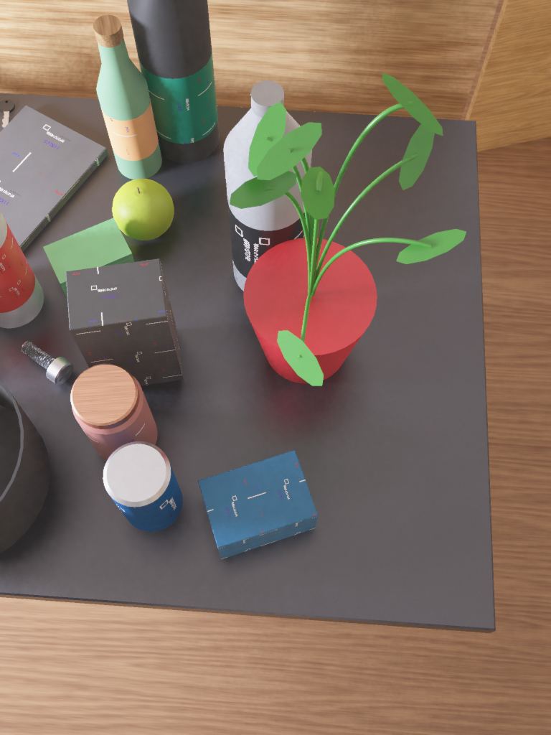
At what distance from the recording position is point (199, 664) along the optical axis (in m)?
1.46

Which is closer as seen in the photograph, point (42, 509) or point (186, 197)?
point (42, 509)

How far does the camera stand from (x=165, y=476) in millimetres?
772

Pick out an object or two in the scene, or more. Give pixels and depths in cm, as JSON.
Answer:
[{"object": "bottle", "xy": [125, 104], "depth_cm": 93.0}]

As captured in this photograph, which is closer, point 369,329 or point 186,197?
point 369,329

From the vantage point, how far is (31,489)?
835 mm

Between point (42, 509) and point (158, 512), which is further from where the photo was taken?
point (42, 509)

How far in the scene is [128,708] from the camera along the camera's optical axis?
143.1 cm

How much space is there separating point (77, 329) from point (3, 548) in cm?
26.0

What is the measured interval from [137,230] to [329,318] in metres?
0.29

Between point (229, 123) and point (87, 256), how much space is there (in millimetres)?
306

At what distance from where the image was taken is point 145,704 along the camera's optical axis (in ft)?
4.70

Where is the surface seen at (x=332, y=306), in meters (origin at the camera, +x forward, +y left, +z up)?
(0.840, -0.060, 0.065)

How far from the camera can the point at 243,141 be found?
2.484ft

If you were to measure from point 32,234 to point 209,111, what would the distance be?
0.27 meters

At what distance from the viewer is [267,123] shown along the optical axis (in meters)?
0.65

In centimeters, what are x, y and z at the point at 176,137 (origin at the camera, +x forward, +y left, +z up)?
(102.2, 12.7, 29.5)

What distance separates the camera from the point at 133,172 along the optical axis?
1045 millimetres
